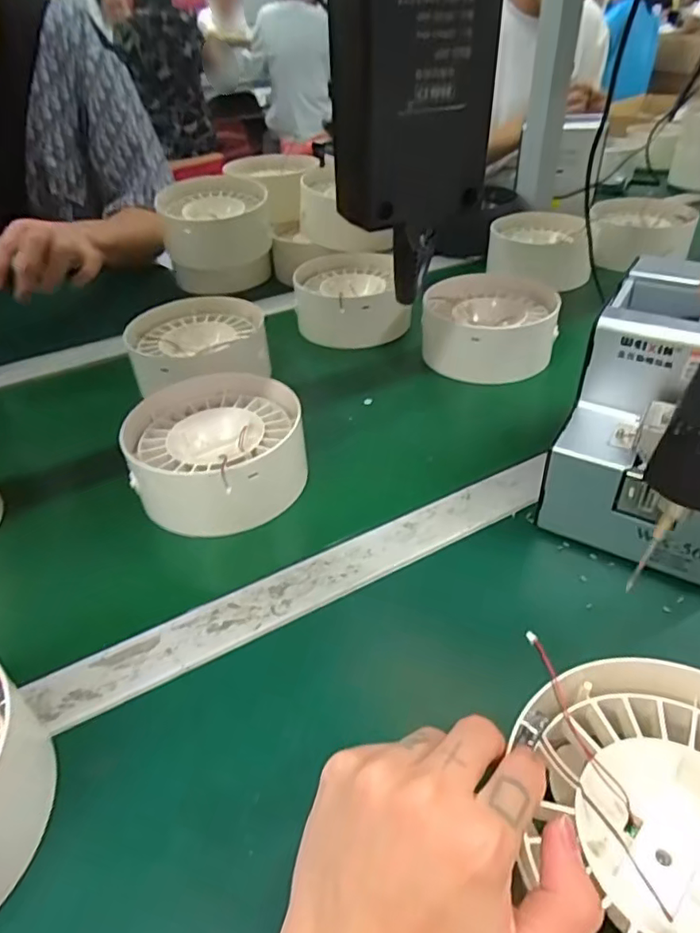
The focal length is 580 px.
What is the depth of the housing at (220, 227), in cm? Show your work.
Opposite edges: (214, 175), (213, 294)
Physical size ≈ 16.0 cm
Size in pixels = √((214 − 213)² + (294 − 175)²) = 119 px
Distance = focal length × physical size ÷ size in pixels = 580 × 16.0 ÷ 119 = 78.0 cm
